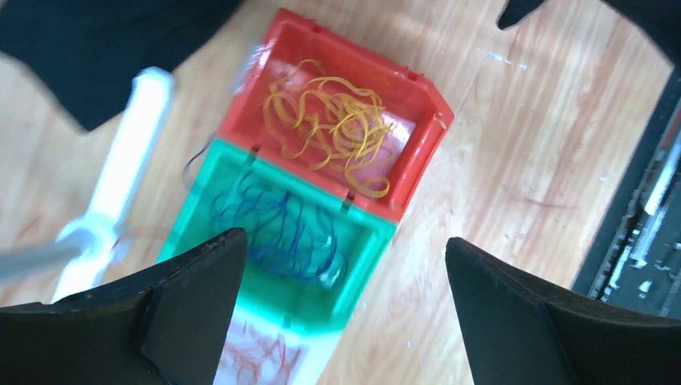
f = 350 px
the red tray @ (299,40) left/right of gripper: left
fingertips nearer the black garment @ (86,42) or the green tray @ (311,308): the green tray
